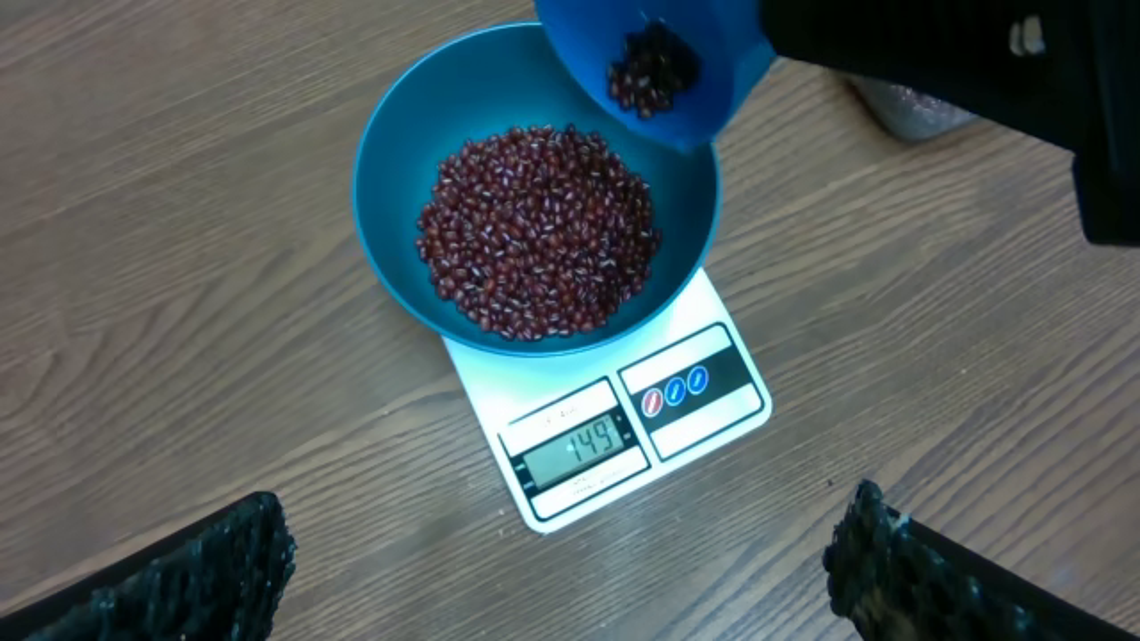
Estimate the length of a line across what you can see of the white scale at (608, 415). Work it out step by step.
True size: about 15.3 cm
Edges: (488, 441), (733, 326)
Size in the image = sqrt((733 - 488)^2 + (441 - 326)^2) = 271 px
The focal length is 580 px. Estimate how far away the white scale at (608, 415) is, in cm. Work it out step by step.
Depth = focal length * true size / size in the image = 580 * 15.3 / 271 = 32.7 cm
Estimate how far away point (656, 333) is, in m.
0.330
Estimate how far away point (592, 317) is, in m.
0.304
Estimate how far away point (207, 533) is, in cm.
7.7
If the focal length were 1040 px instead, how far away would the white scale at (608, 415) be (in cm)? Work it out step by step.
Depth = focal length * true size / size in the image = 1040 * 15.3 / 271 = 58.7 cm
